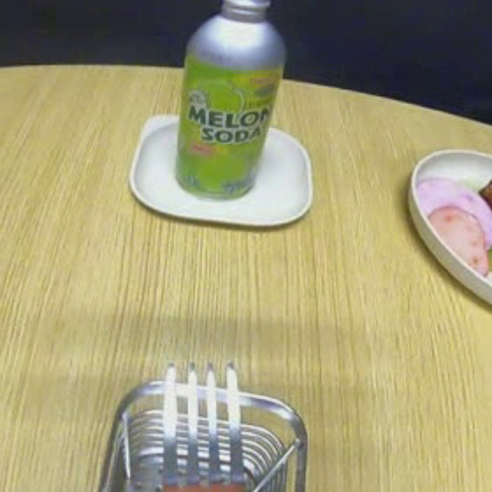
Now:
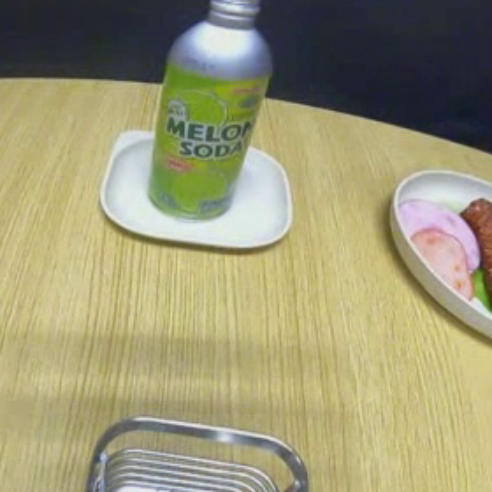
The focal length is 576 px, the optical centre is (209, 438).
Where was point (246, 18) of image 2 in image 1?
[258, 12]
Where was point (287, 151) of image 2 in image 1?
[308, 132]
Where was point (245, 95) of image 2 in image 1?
[260, 84]
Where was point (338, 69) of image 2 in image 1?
[357, 51]
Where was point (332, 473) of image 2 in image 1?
[346, 441]
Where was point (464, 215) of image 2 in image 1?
[483, 193]
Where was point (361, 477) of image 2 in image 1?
[373, 443]
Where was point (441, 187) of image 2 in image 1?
[460, 165]
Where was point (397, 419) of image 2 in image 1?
[411, 389]
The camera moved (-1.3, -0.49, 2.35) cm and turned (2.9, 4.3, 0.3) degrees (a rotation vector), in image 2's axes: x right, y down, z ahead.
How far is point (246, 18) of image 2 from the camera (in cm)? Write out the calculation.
Same point in image 1: (258, 12)
Lens distortion: too large to triangulate
Depth by eye ≈ 23.1 cm
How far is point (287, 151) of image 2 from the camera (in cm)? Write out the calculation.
Same point in image 1: (308, 132)
Lens distortion: too large to triangulate
Depth by eye ≈ 44.6 cm
